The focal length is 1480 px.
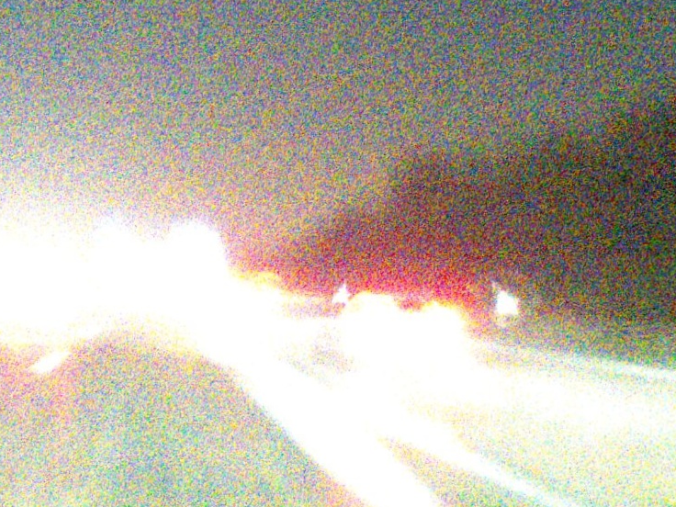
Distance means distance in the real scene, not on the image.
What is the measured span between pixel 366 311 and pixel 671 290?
30.2 meters

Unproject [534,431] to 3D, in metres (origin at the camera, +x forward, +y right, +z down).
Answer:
(15.10, 1.95, 1.70)

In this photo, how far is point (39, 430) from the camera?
1457 cm

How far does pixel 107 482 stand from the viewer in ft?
35.7

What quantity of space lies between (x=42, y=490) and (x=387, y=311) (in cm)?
1406

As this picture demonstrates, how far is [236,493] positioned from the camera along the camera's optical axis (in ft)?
34.8

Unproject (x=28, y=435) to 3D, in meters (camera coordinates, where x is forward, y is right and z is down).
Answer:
(14.00, -2.96, 1.67)

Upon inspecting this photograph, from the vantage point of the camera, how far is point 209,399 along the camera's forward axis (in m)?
19.0

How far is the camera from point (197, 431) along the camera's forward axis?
573 inches

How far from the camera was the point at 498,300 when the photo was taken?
56443 millimetres

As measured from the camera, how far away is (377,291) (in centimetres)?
2454

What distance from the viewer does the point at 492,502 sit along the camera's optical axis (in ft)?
33.6

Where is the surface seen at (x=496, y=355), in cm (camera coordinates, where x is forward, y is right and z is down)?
(2411, 252, 157)

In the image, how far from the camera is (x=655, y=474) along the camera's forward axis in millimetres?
12112

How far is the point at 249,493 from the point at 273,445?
3046 mm
